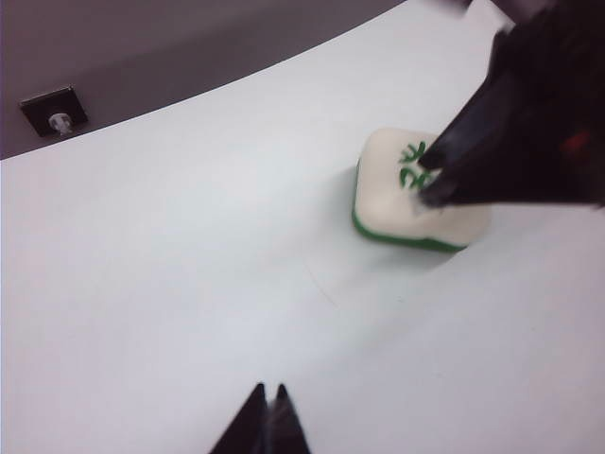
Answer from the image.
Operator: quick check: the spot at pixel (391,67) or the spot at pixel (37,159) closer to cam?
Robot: Should be the spot at pixel (37,159).
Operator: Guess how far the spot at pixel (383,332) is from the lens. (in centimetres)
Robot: The depth is 32.4cm.
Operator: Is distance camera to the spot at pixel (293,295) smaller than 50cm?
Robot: yep
